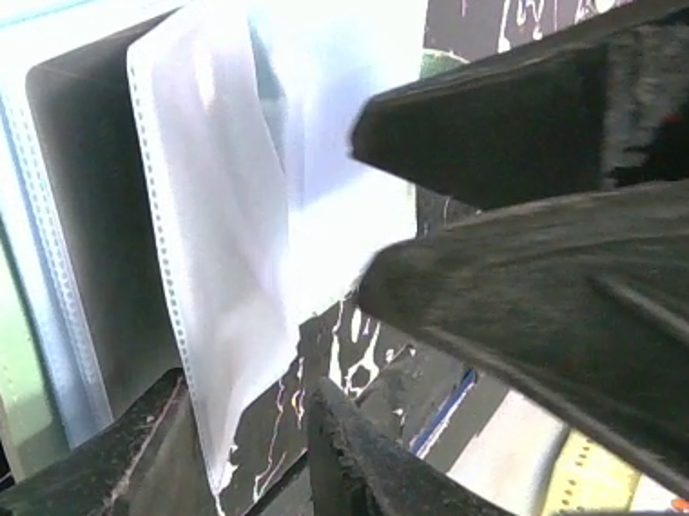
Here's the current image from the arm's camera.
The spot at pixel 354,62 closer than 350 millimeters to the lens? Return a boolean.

true

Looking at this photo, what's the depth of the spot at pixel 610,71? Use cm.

15.7 centimeters

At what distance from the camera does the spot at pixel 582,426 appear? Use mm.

122 millimeters

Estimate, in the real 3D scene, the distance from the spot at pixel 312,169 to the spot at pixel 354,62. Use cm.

3.0 centimeters

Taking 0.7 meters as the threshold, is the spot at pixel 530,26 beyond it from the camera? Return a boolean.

false

